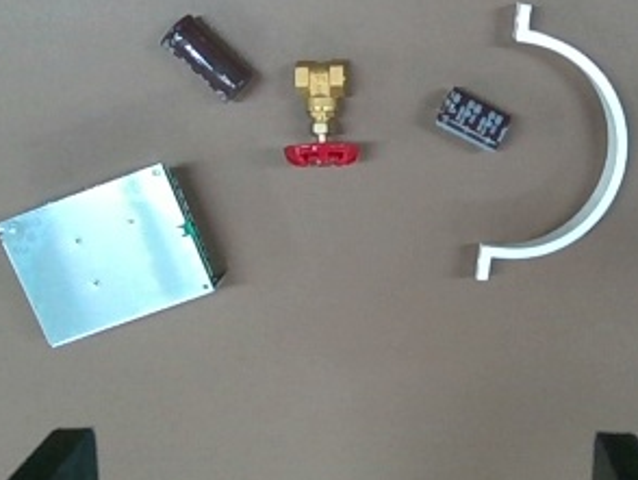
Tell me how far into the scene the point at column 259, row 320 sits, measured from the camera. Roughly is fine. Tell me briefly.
Depth: 0.66 metres.

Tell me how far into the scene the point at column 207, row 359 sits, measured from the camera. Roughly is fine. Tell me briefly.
Depth: 0.67 metres.

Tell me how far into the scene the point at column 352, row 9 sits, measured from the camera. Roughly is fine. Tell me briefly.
Depth: 0.59 metres.

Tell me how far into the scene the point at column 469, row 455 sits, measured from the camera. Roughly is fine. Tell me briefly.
Depth: 0.67 metres.

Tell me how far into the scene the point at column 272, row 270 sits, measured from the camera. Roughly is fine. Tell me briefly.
Depth: 0.64 metres.

